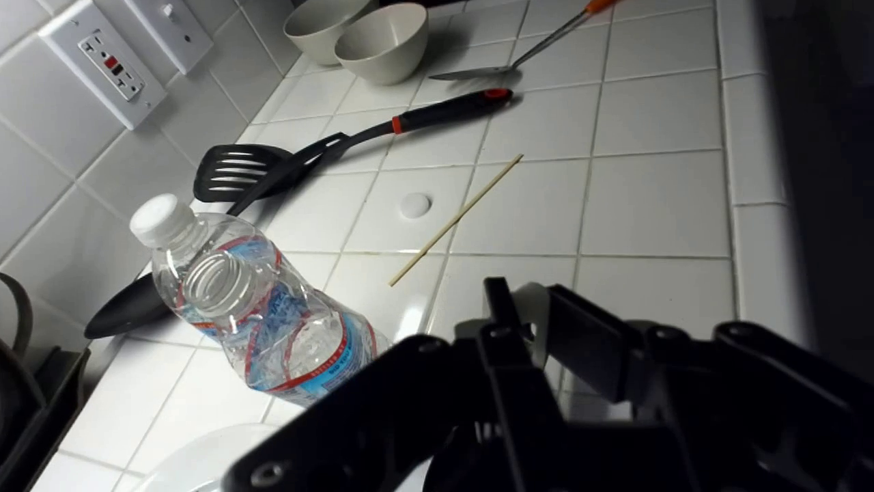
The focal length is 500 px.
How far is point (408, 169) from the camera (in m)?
0.530
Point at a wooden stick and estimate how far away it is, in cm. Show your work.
Location: (517, 159)
Edges: (389, 285), (520, 154)
Size in the image = √((520 − 389)² + (285 − 154)²) = 185 px
True size ≈ 17.9 cm
Distance from the camera = focal length × true size ÷ size in the image = 500 × 17.9 ÷ 185 = 48.4 cm
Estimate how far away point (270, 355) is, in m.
0.225
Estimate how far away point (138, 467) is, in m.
0.404
